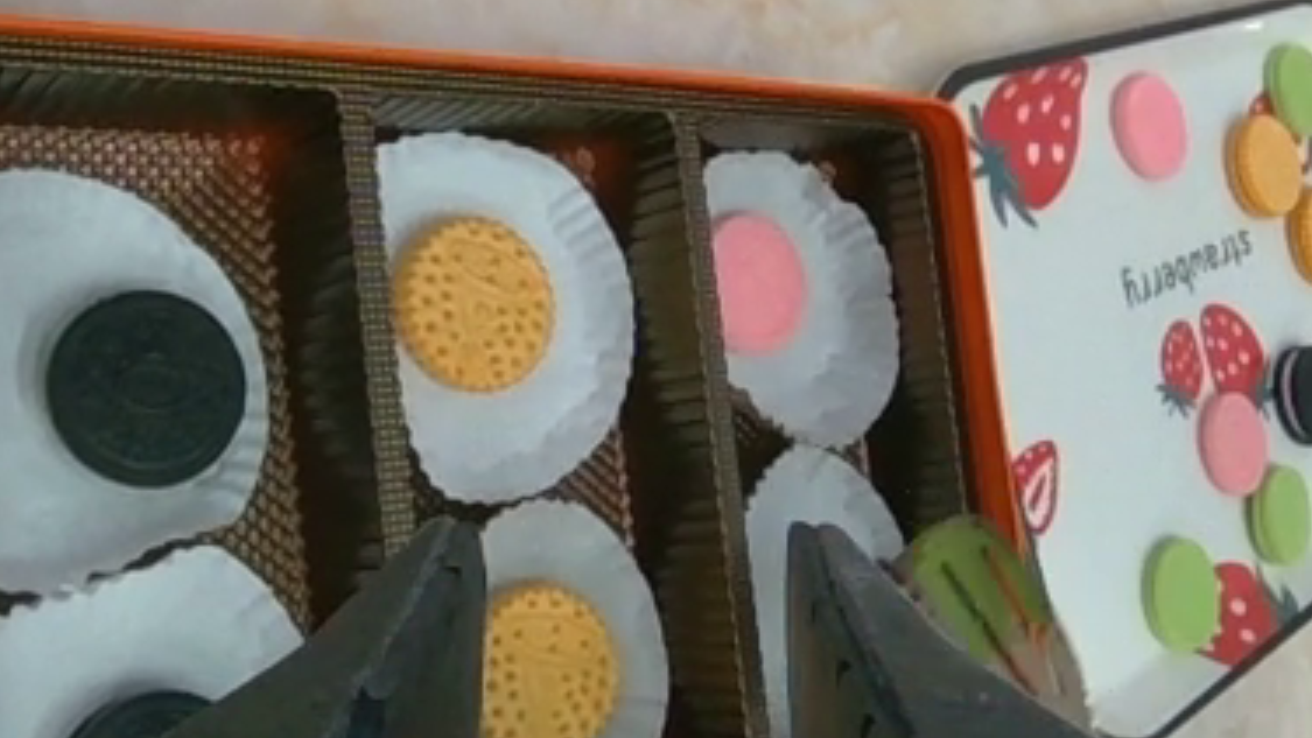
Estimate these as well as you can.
Splitting the photo down the middle, which half would be safe to throw away if the black cookie at (1310, 389) is needed, right or left? Answer: Left.
If the pink cookie at (1145, 110) were slid straight toward the black disc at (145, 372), would it move right or left across the image? Answer: Left.
Which side edge of the image is the pink cookie at (1145, 110) not close to, right or left? Answer: Left.
Taking the top-left corner as the origin, which would have the maximum y pixel coordinate, the green cookie at (1299, 103) or the black cookie at (1310, 389)? Answer: The black cookie.
To avoid crossing, the arm entering from the image's left edge should take which object, the black cookie at (1310, 389) or the black disc? Answer: The black disc.
To move the green cookie at (1299, 103) closer to the middle of the picture, which way would it have to go, right or left? Answer: Left.
